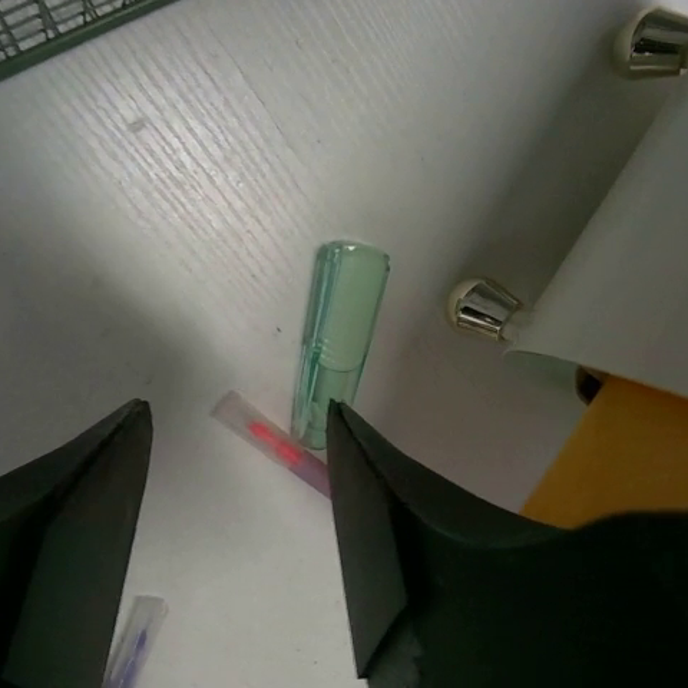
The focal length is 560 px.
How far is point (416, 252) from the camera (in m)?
0.23
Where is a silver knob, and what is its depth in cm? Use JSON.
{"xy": [482, 307], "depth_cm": 23.0}
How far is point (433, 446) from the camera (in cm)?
26.3
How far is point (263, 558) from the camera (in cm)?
25.2
